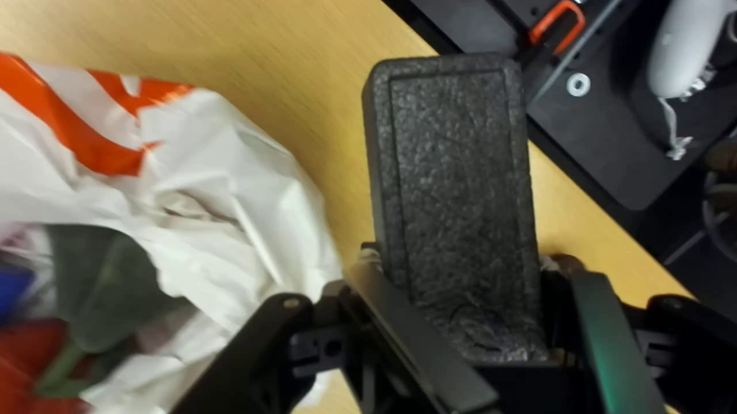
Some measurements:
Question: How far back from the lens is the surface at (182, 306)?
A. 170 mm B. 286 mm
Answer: B

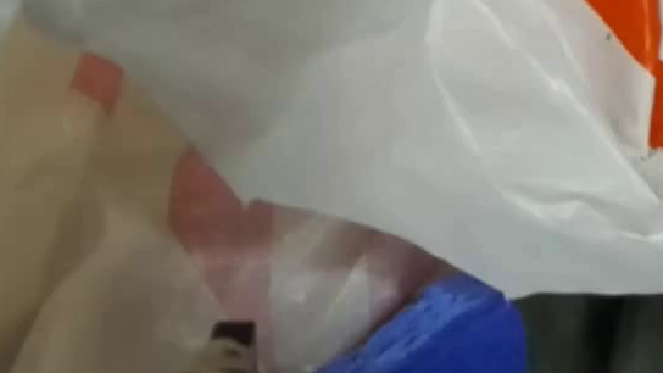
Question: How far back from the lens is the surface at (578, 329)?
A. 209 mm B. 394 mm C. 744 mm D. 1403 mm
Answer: A

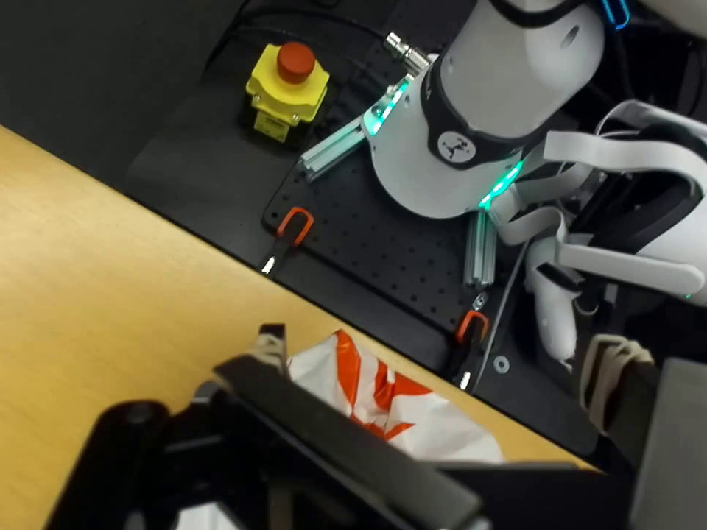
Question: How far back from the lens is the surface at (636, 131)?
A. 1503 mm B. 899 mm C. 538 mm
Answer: C

